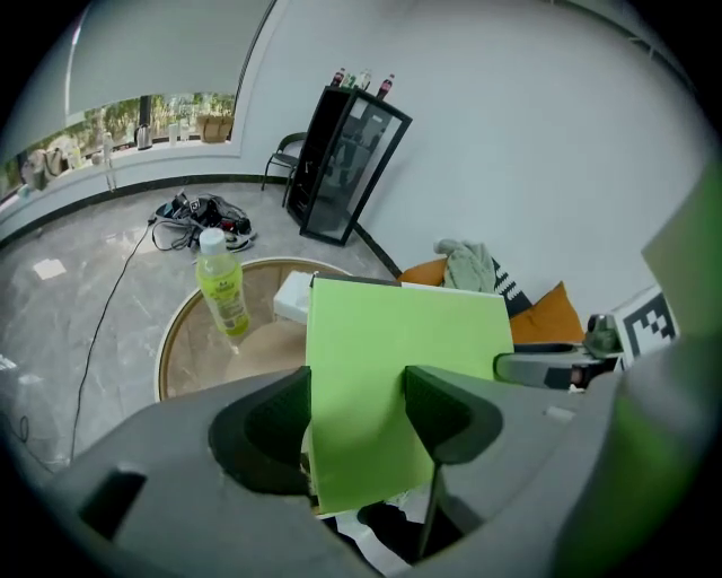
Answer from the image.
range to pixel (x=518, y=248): 74.5 cm
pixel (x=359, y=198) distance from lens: 116.0 cm
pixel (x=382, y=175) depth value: 131.4 cm
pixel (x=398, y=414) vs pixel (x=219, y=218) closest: Pixel (x=398, y=414)
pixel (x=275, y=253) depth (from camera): 106.7 cm
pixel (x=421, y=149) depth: 101.6 cm
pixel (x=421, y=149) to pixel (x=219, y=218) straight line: 152.2 cm
